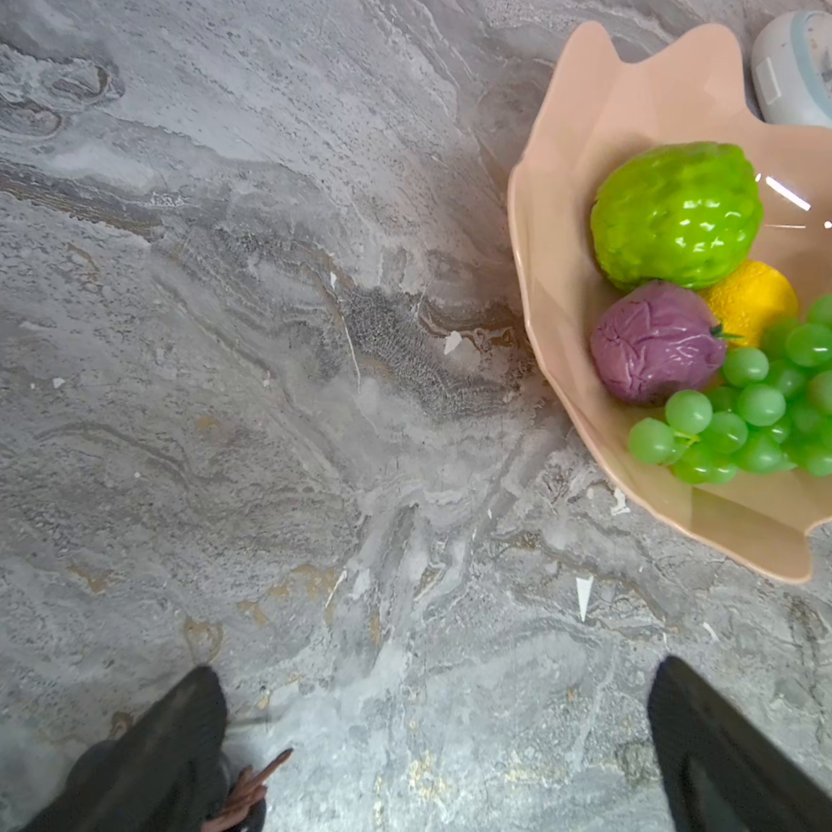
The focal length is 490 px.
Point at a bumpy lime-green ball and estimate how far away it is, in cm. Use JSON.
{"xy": [678, 212], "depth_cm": 21.3}
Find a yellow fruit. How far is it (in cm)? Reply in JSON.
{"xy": [751, 299], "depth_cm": 24.3}
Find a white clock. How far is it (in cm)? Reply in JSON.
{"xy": [809, 61], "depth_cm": 34.1}
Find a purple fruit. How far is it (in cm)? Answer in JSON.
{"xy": [655, 345], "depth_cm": 21.9}
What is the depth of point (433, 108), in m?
0.26
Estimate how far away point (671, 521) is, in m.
0.20
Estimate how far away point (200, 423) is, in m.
0.19
